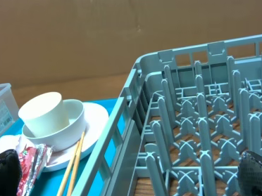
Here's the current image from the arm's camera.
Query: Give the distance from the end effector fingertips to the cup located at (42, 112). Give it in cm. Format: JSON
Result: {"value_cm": 30.8}
